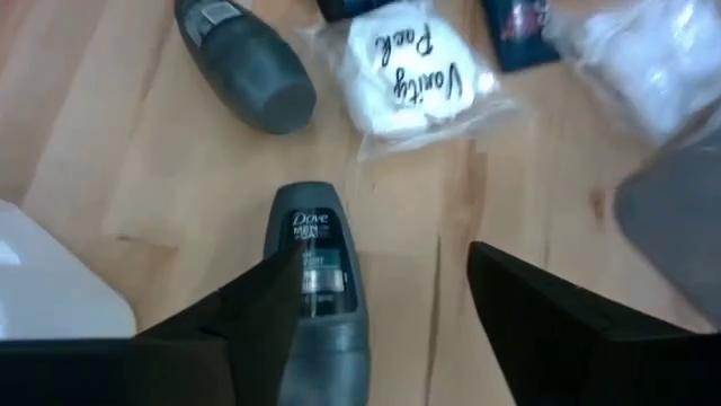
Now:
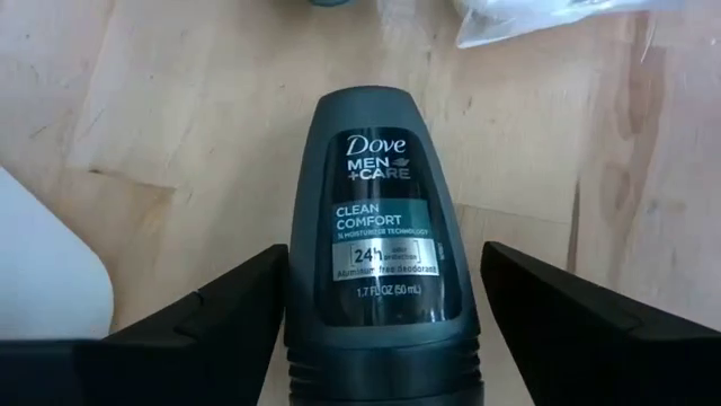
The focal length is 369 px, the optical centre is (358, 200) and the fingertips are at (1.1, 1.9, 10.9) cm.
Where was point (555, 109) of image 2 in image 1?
[423, 191]
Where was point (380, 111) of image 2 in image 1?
[314, 197]
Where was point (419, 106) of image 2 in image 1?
[338, 193]
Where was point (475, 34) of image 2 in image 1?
[372, 150]
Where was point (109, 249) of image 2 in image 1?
[131, 292]
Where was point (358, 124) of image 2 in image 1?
[301, 206]
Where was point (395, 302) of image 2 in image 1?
[321, 304]
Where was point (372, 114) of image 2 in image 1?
[309, 199]
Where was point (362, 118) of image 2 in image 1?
[303, 202]
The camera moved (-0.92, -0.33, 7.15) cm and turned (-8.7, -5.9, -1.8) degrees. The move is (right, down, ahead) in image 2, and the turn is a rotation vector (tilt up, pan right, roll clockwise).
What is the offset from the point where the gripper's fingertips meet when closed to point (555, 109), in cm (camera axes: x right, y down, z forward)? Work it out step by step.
In image 1: (423, 191)
Lens distortion: small
With the camera's turn undone = (423, 191) rotated by (8.7, 5.9, 1.8) degrees = (466, 136)
Shift in x = 466 - 555 = -89 px
Pixels from centre = 466 - 358 = 108 px
Depth = (focal length * move right - pixels from centre * move ahead) / shift = (369 * (-0.92) - 108 * 7.15) / (-89) = (-339.48 - 772.2) / (-89) = -1111.68 / (-89) = 12.5 cm
Right of the camera = (x - centre x) * depth / focal length = (555 - 358) * 12.5 / 369 = 6.7 cm
Down from the camera = (y - centre y) * depth / focal length = (109 - 200) * 12.5 / 369 = -3.1 cm
Offset = (right, down, depth) - fingertips = (6.7, -3.1, 12.5) - (1.1, 1.9, 10.9) = (5.6, -5.0, 1.6) cm
Between the fingers? no
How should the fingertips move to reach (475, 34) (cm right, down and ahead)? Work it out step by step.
In image 1: (372, 150)
Lens distortion: small
With the camera's turn undone = (372, 150) rotated by (8.7, 5.9, 1.8) degrees = (414, 92)
Shift in x = 414 - 475 = -61 px
Pixels from centre = 414 - 358 = 56 px
Depth = (focal length * move right - pixels from centre * move ahead) / shift = (369 * (-0.92) - 56 * 7.15) / (-61) = (-339.48 - 400.4) / (-61) = -739.88 / (-61) = 12.1 cm
Right of the camera = (x - centre x) * depth / focal length = (475 - 358) * 12.1 / 369 = 3.8 cm
Down from the camera = (y - centre y) * depth / focal length = (34 - 200) * 12.1 / 369 = -5.4 cm
Offset = (right, down, depth) - fingertips = (3.8, -5.4, 12.1) - (1.1, 1.9, 10.9) = (2.7, -7.3, 1.2) cm
Between the fingers? no
